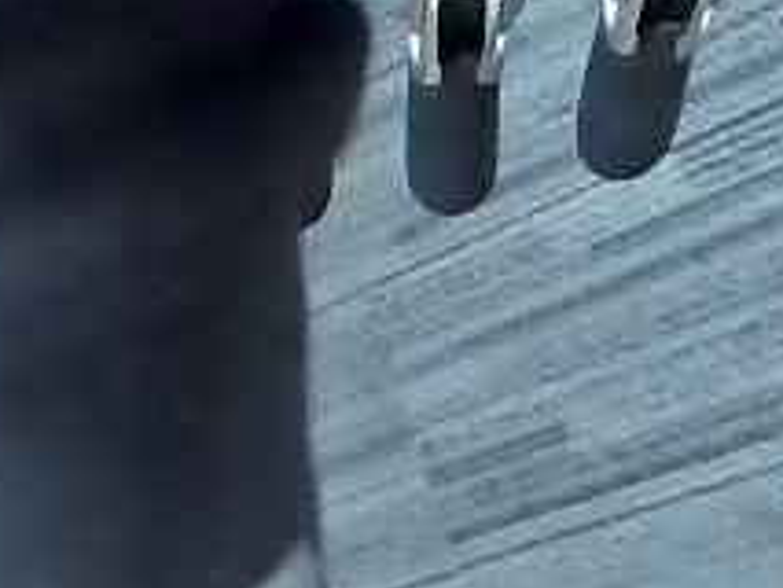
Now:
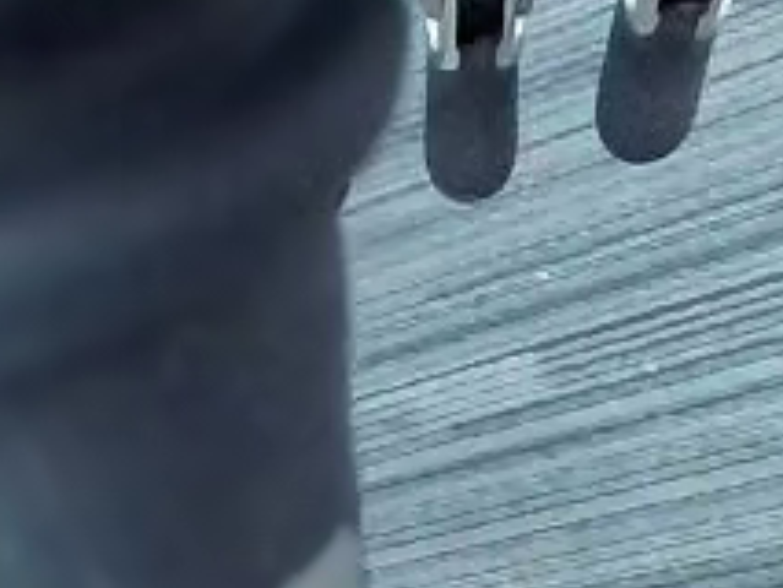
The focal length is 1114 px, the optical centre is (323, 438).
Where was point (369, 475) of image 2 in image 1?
[507, 315]
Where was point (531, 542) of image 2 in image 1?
[694, 354]
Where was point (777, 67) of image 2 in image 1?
out of view
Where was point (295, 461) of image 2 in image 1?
on the gripper
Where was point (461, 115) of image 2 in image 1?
on the gripper
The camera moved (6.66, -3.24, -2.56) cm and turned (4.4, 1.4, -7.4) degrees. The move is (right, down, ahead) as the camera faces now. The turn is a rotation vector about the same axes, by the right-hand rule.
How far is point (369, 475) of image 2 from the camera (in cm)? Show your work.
Same point in image 1: (507, 315)
Lens distortion: small
With the camera's turn undone = (507, 315) rotated by (-4.4, -1.4, 7.4) degrees = (487, 424)
Parallax in x = 487 − 369 = 118 px
Pixels from centre = 487 − 323 = 164 px
Depth = (focal length × move right − pixels from centre × move ahead) ÷ parallax = (1114 × 6.66 − 164 × (-2.56)) ÷ 118 = (7419.24 − (-419.84)) ÷ 118 = 7839.08 ÷ 118 = 66.4 cm
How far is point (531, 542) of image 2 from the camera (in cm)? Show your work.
Same point in image 1: (694, 354)
Lens distortion: small
With the camera's turn undone = (694, 354) rotated by (-4.4, -1.4, 7.4) degrees = (666, 486)
Parallax in x = 666 − 531 = 135 px
Pixels from centre = 666 − 323 = 343 px
Depth = (focal length × move right − pixels from centre × move ahead) ÷ parallax = (1114 × 6.66 − 343 × (-2.56)) ÷ 135 = (7419.24 − (-878.08)) ÷ 135 = 8297.32 ÷ 135 = 61.5 cm
